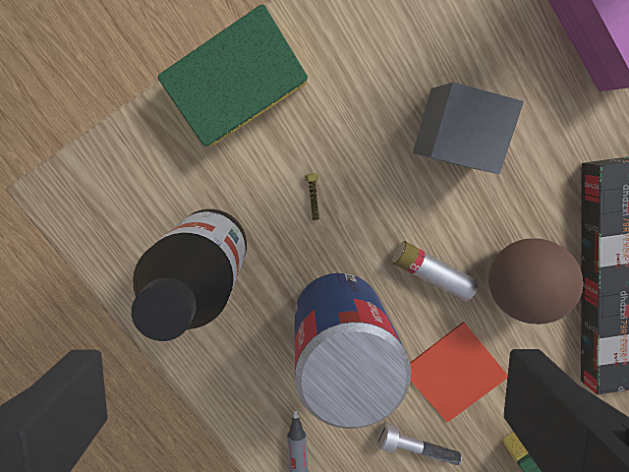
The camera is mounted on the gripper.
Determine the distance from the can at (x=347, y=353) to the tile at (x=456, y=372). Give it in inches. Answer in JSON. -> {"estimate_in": 6.8}
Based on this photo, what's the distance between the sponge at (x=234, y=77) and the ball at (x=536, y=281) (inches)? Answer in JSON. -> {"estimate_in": 10.1}
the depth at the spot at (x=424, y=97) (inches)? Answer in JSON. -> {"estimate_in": 14.2}
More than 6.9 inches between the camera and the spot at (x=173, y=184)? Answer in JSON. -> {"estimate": true}
